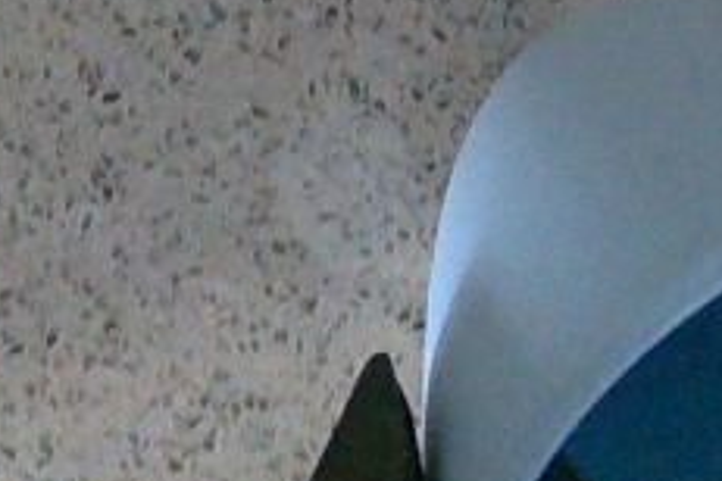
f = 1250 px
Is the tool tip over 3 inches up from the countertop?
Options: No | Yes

Yes

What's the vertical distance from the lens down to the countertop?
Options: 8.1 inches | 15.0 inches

8.1 inches

